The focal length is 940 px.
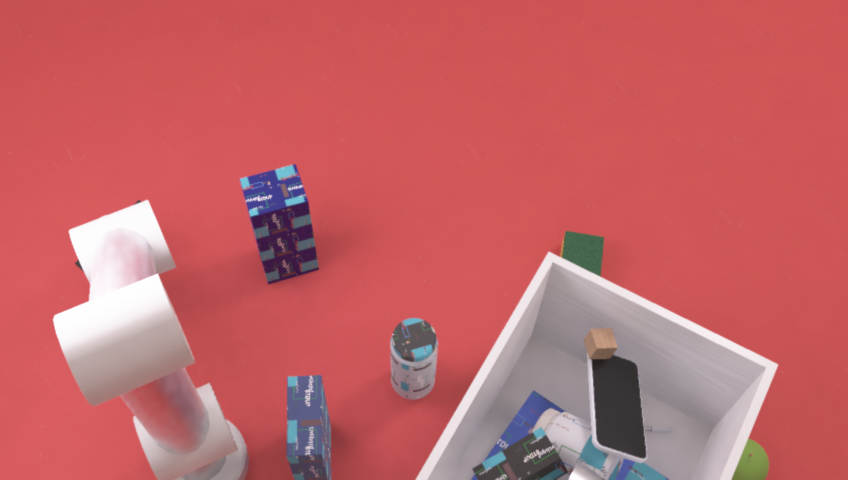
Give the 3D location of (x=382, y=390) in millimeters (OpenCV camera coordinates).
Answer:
(-58, 210, 1310)

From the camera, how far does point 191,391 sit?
997mm

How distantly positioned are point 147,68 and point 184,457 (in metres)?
0.755

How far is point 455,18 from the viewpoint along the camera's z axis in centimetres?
166.4

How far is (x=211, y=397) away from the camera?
3.680 feet

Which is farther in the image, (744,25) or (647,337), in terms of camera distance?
(744,25)

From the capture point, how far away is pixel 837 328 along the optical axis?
137.4cm

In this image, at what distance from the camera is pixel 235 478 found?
1.210 metres

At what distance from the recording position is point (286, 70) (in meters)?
1.596

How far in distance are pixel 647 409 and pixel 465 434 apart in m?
0.291

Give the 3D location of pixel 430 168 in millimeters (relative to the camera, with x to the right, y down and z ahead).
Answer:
(10, -114, 1501)

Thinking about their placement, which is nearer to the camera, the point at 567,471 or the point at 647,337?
the point at 567,471

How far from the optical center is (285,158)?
1.504 m

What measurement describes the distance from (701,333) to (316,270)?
22.39 inches

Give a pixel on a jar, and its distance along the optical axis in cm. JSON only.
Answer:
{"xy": [413, 358], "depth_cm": 118.1}

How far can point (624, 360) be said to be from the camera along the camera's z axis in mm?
1201

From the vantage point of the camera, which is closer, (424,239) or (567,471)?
(567,471)

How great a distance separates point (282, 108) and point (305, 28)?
0.587 feet
